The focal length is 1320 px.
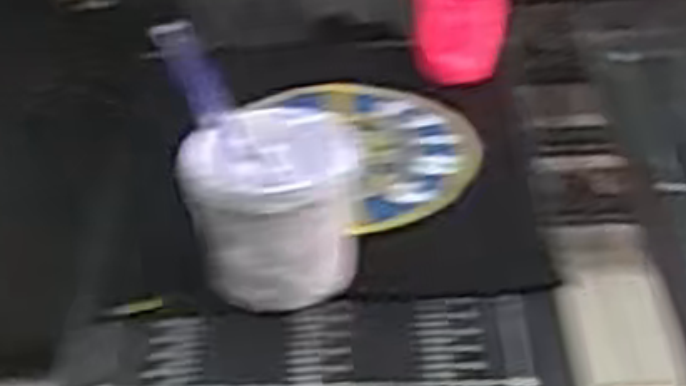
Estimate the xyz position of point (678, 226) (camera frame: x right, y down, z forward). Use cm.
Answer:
(28.9, 2.9, 115.2)

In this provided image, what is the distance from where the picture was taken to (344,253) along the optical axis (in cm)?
110.0

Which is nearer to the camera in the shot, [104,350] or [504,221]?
[104,350]

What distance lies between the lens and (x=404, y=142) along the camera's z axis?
1.309 meters

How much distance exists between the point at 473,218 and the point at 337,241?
14.9cm

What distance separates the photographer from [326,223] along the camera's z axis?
107.3 centimetres

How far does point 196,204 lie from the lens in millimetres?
1063

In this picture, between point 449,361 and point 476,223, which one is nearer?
point 449,361

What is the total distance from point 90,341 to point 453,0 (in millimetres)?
559

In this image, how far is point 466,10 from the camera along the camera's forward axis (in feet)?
4.504

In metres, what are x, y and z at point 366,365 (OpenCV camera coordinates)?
(0.018, 0.135, 1.033)

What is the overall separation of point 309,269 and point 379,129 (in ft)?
0.999

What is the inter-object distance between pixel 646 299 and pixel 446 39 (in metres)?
0.429

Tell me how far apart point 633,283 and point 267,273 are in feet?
0.994

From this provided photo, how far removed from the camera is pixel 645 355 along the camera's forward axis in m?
1.030

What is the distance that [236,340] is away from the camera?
3.420 feet

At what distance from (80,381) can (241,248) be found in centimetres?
16.5

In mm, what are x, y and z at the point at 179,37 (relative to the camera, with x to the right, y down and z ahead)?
(-138, -131, 1107)

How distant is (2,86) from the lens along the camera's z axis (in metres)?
2.570

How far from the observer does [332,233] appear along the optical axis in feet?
3.544

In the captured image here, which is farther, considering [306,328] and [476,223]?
[476,223]
